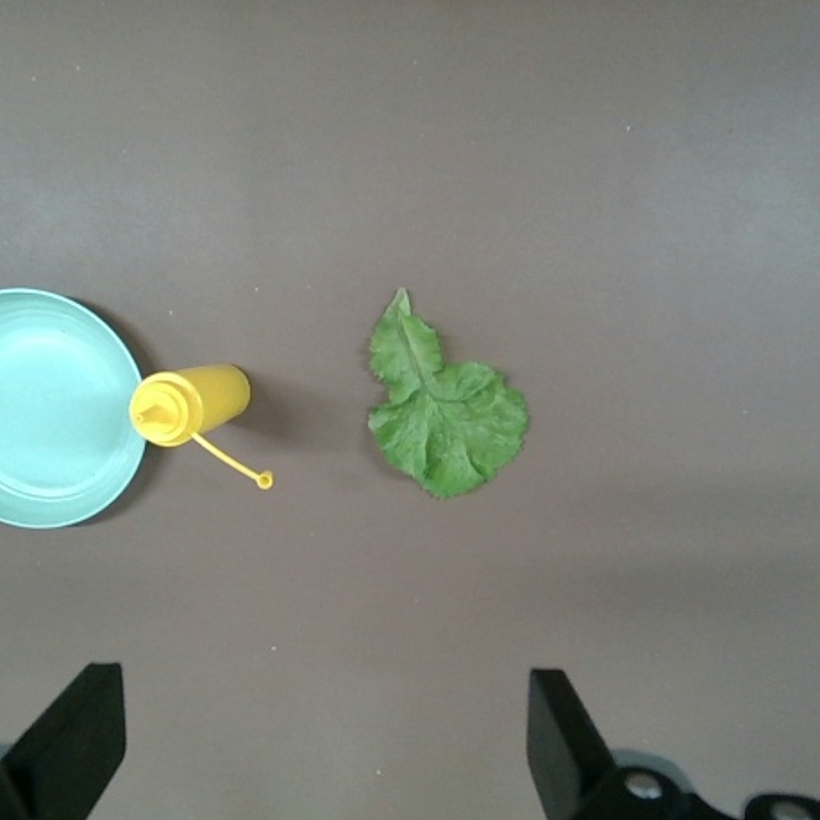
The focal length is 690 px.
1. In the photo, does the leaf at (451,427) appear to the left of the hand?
Nope
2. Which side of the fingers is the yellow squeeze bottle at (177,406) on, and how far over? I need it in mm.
Left by 111 mm
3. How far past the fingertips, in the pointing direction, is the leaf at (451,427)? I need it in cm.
40.6 cm
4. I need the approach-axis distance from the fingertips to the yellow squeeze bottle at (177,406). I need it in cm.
27.2 cm
